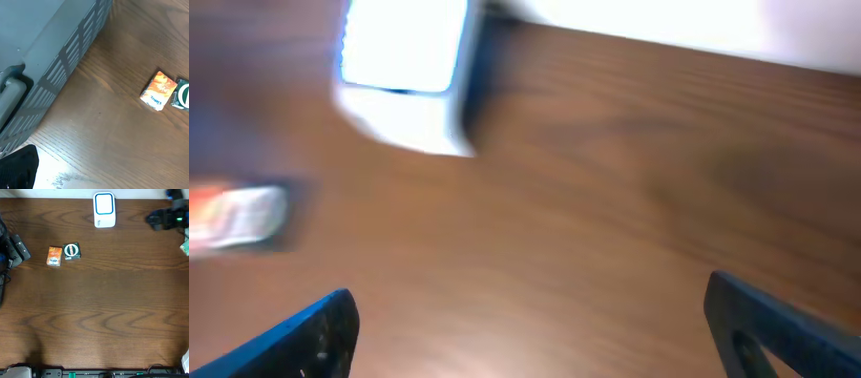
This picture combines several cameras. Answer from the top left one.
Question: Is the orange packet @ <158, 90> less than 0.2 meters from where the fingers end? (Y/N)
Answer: N

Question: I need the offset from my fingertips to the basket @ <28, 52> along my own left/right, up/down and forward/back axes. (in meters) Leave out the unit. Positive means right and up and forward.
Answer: -0.089, +0.036, +0.098

